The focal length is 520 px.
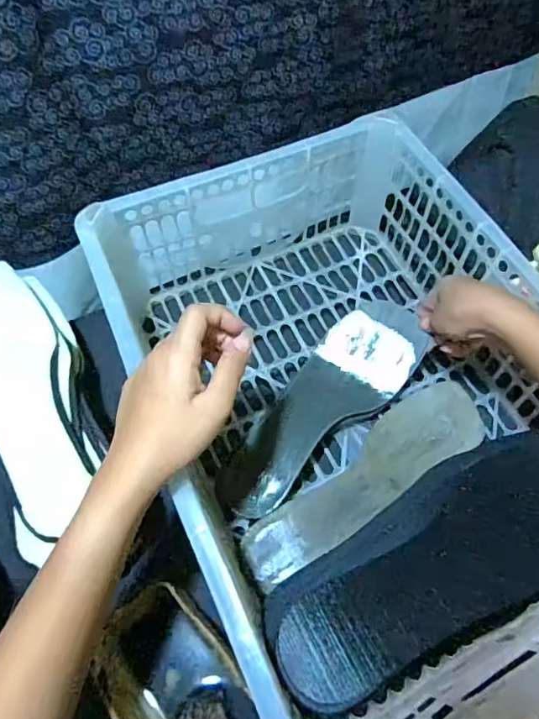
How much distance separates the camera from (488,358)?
490 mm

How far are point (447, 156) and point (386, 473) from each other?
0.668m

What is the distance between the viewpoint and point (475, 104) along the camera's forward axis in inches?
33.03

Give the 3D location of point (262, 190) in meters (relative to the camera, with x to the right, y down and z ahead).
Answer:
(-0.006, -0.159, 0.483)

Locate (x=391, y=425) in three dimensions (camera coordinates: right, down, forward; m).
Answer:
(0.113, 0.060, 0.475)

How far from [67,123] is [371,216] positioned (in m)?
0.342

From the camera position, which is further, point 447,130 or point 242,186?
point 447,130

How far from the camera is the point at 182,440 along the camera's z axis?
11.87 inches

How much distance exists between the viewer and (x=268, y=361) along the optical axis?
519 millimetres

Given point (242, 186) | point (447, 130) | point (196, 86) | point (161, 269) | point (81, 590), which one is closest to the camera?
point (81, 590)

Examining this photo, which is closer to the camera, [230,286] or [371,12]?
[230,286]

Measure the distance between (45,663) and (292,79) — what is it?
645 mm

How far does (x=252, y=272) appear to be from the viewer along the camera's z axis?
0.566 m

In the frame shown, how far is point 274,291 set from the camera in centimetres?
55.6

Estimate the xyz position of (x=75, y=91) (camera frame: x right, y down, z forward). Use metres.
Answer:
(-0.199, -0.276, 0.529)

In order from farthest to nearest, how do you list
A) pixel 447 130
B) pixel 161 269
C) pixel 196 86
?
1. pixel 447 130
2. pixel 196 86
3. pixel 161 269

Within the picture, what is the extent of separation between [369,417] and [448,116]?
2.015 ft

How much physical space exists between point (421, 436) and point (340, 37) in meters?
0.502

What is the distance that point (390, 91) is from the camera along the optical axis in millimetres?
742

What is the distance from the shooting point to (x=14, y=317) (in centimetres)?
51.6

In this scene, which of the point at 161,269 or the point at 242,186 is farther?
the point at 161,269

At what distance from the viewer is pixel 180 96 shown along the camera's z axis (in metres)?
0.599

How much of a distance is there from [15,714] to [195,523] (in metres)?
0.120
